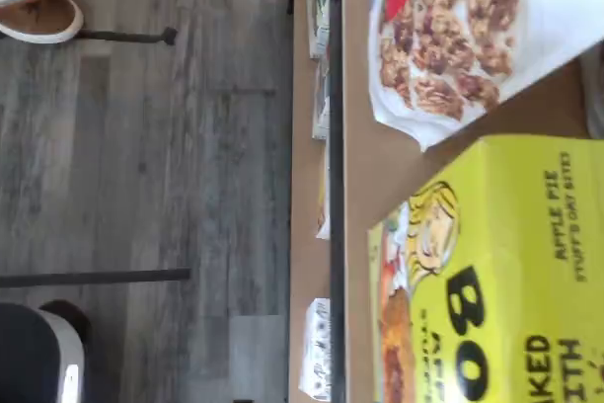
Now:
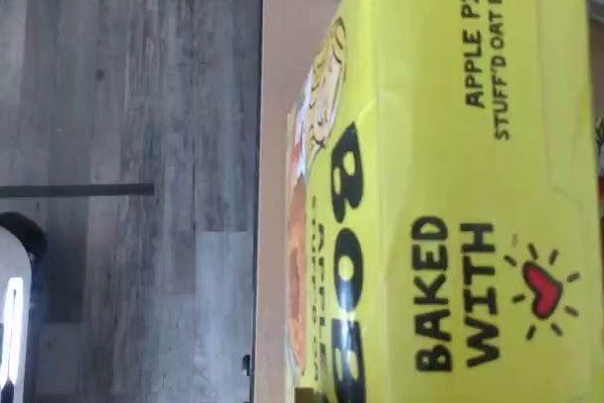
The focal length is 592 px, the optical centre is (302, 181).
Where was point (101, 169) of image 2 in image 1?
[141, 256]
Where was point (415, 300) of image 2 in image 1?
[530, 393]
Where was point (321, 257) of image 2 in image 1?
[437, 358]
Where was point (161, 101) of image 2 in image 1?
[198, 191]
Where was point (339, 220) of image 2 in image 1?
[461, 334]
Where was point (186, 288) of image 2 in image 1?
[219, 373]
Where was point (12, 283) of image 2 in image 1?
[69, 370]
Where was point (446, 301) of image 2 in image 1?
[551, 394]
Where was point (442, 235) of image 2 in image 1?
[546, 348]
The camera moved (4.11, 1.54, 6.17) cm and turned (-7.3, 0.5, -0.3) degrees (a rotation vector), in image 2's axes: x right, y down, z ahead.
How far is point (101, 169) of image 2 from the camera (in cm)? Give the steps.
Same point in image 1: (141, 256)
Lens distortion: small
Corrected for the turn = (141, 256) rotated by (7.3, -0.5, 0.3) degrees = (137, 179)
Shift in x = 137 − 101 = 36 px
Pixels from centre = 137 − 302 = -165 px
Depth = (focal length × move right − pixels from centre × move ahead) / shift = (592 × 4.11 − (-165) × 6.17) / 36 = (2433.12 − (-1018.05)) / 36 = 3451.17 / 36 = 95.9 cm
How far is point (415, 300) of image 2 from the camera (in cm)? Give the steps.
Same point in image 1: (530, 393)
Lens distortion: small
Corrected for the turn = (530, 393) rotated by (7.3, -0.5, 0.3) degrees = (515, 312)
Shift in x = 515 − 415 = 100 px
Pixels from centre = 515 − 302 = 213 px
Depth = (focal length × move right − pixels from centre × move ahead) / shift = (592 × 4.11 − 213 × 6.17) / 100 = (2433.12 − 1314.21) / 100 = 1118.91 / 100 = 11.2 cm
